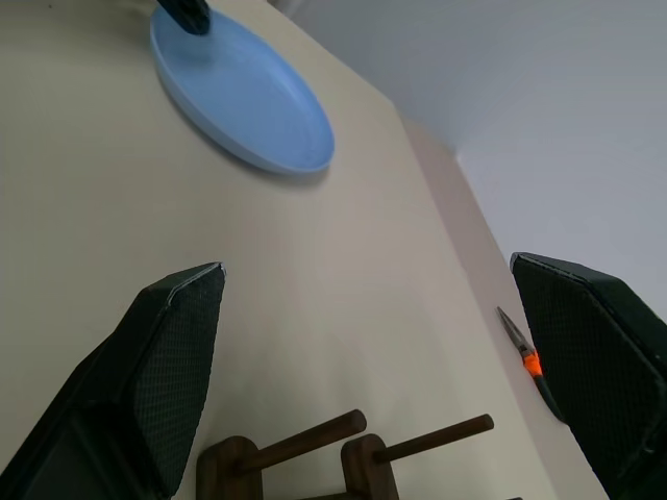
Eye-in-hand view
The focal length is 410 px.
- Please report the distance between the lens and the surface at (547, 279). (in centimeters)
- 8.5 centimeters.
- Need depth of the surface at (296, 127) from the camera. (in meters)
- Its depth is about 0.414 meters.
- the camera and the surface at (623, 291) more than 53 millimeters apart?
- Yes
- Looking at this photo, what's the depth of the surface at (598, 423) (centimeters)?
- The surface at (598, 423) sits about 7.0 centimeters away.
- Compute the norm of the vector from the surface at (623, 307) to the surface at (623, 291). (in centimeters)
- Just about 0.6 centimeters.
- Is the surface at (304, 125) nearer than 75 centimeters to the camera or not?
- Yes
